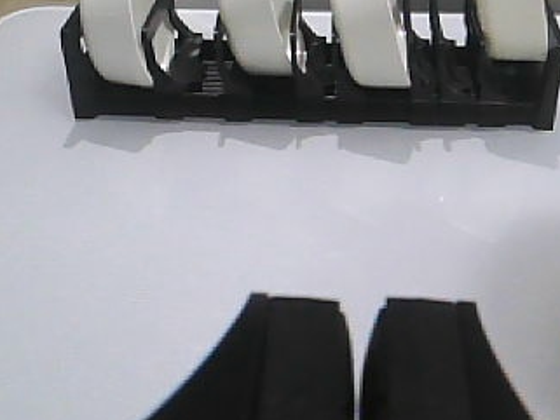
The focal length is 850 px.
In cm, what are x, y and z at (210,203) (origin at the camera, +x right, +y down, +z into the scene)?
(-5.1, -0.5, 63.2)

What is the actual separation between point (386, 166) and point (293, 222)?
9.9 centimetres

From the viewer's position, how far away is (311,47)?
0.761 m

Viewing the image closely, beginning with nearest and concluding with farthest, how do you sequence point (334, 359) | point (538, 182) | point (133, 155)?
point (334, 359), point (538, 182), point (133, 155)

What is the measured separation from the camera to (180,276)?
569 mm

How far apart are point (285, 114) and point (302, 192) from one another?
0.100 metres

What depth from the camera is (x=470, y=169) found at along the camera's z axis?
0.657 metres

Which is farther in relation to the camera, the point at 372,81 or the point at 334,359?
the point at 372,81

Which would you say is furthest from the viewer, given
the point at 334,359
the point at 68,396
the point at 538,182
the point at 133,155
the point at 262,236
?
the point at 133,155

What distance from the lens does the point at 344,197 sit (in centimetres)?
63.3

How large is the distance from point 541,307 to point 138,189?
303mm

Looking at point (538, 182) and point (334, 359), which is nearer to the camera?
point (334, 359)

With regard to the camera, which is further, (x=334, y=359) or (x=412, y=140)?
(x=412, y=140)

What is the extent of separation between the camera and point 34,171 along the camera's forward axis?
670 mm

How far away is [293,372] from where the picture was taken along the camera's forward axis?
0.098 meters

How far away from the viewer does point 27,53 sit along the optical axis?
0.825m

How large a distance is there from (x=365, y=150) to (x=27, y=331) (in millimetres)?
289

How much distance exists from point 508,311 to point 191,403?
18.52 inches

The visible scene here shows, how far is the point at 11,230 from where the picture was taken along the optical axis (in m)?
0.613

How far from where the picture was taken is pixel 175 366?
19.92 inches

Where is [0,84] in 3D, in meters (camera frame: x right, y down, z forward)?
(-0.244, -0.111, 0.777)

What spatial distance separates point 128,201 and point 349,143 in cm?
18.1

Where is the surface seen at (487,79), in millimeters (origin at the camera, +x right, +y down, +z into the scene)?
(174, -110, 702)
